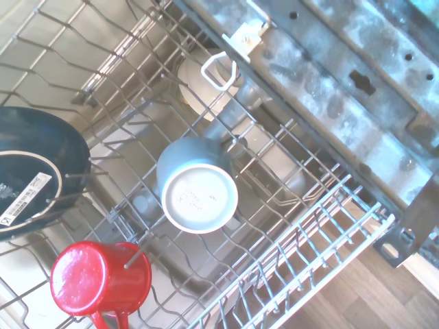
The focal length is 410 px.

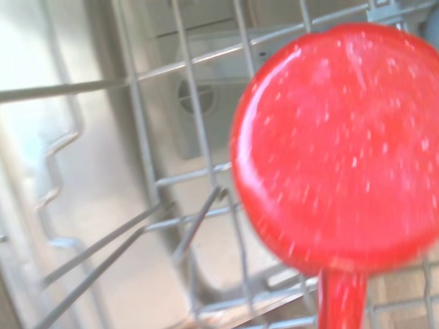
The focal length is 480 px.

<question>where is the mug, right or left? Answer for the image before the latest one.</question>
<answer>left</answer>
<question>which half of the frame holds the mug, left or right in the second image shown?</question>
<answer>right</answer>
